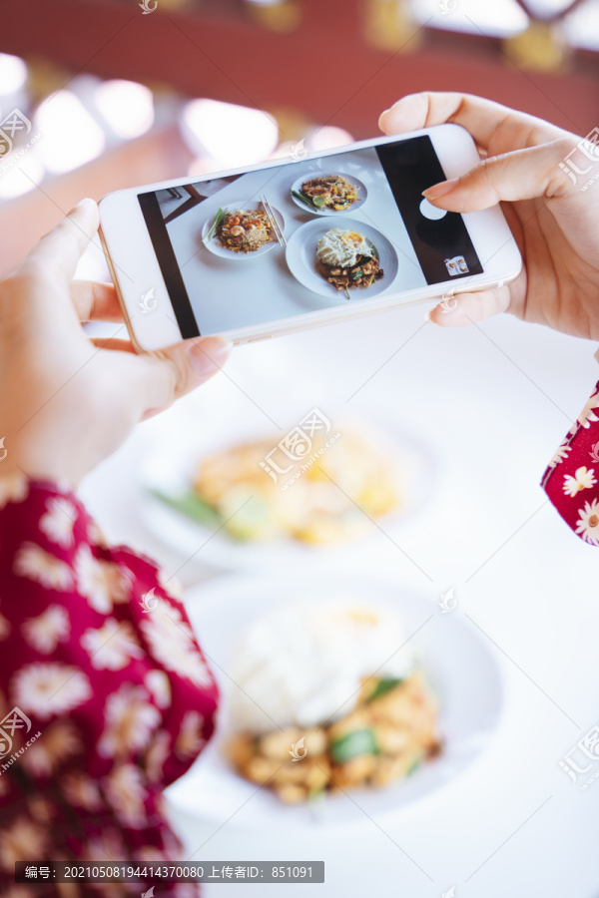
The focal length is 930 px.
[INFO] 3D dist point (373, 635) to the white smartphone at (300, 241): 16.7 centimeters
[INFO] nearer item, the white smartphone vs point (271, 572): The white smartphone
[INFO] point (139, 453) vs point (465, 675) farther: Point (139, 453)
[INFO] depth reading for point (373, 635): 39.8 centimeters
